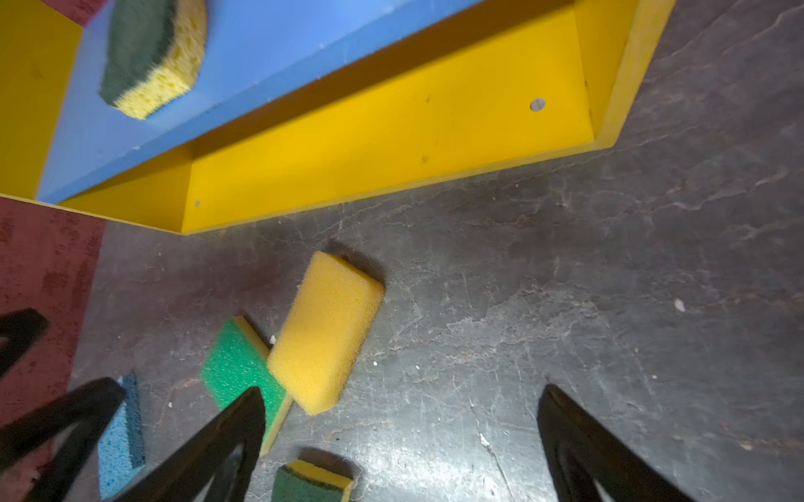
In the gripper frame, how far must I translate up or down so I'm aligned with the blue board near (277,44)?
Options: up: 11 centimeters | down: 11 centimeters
up: 11 centimeters
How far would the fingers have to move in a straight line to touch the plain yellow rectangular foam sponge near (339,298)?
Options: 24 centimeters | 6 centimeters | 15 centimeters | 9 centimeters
15 centimeters
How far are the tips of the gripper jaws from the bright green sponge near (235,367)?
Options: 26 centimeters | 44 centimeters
26 centimeters
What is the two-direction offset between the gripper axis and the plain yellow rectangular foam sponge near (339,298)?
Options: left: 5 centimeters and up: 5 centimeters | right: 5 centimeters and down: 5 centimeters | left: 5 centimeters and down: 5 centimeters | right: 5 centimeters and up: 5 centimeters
left: 5 centimeters and down: 5 centimeters
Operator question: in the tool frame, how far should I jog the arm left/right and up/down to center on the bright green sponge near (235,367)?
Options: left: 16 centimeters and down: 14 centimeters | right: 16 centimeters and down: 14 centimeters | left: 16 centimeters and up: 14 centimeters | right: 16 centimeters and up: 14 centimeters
left: 16 centimeters and down: 14 centimeters
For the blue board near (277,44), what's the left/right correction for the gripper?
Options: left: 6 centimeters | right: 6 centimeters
left: 6 centimeters
